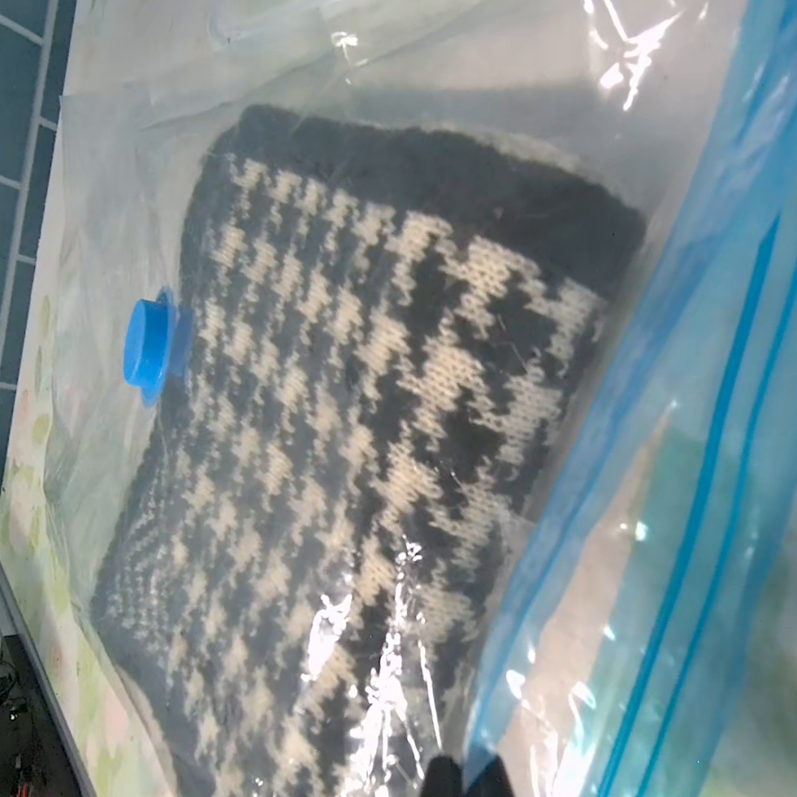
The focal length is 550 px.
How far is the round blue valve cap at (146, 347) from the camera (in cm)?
21.0
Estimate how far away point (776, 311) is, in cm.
11.2
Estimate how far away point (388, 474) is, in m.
0.12
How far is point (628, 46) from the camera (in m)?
0.12
